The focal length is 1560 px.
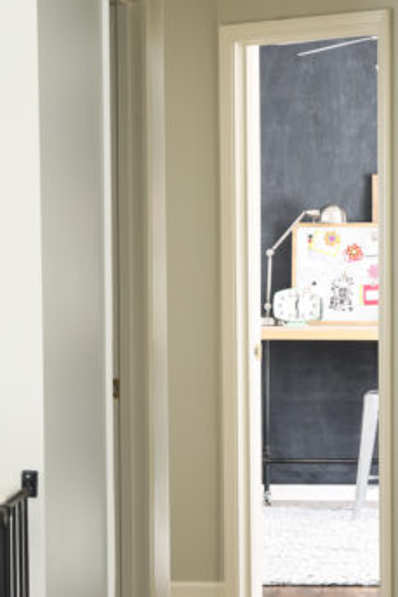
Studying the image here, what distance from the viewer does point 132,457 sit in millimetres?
4909

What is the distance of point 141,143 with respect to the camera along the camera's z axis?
4.91m

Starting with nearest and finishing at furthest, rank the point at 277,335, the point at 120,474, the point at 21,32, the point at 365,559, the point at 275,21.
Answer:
the point at 21,32, the point at 120,474, the point at 275,21, the point at 365,559, the point at 277,335

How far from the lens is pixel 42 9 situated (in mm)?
3696

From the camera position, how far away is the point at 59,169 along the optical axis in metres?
3.84

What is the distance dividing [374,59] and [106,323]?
4794mm

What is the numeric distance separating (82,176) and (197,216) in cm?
222

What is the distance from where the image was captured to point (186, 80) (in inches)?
248

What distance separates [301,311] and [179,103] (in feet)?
8.66

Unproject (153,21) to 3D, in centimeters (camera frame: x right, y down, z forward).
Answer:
(-14, -87, 507)

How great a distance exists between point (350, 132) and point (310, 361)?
130 centimetres

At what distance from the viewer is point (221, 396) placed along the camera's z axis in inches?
246

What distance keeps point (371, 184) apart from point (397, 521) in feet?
11.1

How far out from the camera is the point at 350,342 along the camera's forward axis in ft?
29.1

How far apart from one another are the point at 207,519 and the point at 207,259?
1047 mm

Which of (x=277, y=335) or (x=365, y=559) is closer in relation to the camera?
(x=365, y=559)

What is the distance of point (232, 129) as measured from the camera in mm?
6207

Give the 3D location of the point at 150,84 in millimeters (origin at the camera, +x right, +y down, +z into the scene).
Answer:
(-151, -668, 4994)

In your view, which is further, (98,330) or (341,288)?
(341,288)

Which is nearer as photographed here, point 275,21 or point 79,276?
point 79,276

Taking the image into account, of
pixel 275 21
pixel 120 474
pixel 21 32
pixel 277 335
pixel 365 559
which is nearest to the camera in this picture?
pixel 21 32

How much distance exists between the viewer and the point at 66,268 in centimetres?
391

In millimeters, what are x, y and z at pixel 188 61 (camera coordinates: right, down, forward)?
(-39, -929, 6284)
